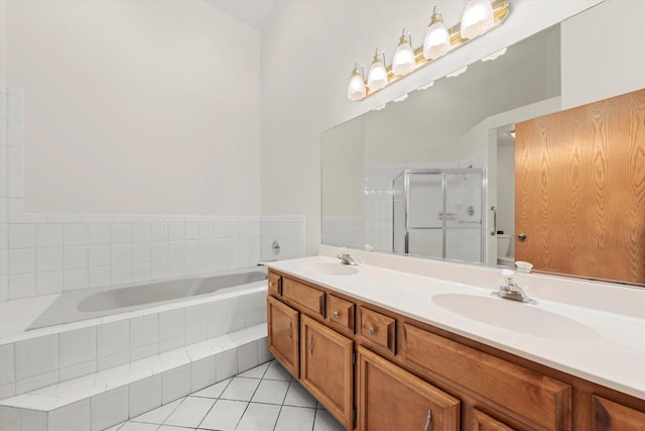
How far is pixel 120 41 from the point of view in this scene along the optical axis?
88.4 inches

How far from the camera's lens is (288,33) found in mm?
2527

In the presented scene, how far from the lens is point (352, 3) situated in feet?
5.96

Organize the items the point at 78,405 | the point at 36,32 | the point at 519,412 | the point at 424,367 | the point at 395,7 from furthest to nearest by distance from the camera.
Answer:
the point at 36,32 → the point at 395,7 → the point at 78,405 → the point at 424,367 → the point at 519,412

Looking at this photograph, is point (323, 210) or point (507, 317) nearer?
point (507, 317)

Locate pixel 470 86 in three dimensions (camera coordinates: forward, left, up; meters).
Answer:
(1.21, -0.68, 0.60)

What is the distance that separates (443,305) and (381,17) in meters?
1.67

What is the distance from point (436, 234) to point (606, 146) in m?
0.68

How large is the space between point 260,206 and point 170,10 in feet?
6.72

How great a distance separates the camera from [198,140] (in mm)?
2654

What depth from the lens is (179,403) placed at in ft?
4.94

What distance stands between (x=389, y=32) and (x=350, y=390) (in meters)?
1.90

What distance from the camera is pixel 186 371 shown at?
1569mm

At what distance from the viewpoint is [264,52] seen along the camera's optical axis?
9.73 ft

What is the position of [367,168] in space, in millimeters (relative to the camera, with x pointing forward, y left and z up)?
(1752, -299, 316)

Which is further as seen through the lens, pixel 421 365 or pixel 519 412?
pixel 421 365

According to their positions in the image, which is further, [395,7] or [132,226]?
[132,226]

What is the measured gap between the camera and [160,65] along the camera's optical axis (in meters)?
2.44

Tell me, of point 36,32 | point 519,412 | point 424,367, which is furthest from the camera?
point 36,32

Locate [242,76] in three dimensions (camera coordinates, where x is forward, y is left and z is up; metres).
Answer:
(2.93, 0.89, 1.55)

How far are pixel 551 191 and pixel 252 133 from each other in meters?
2.77

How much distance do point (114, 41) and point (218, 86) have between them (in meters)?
0.86

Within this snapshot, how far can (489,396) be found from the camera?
0.67 meters
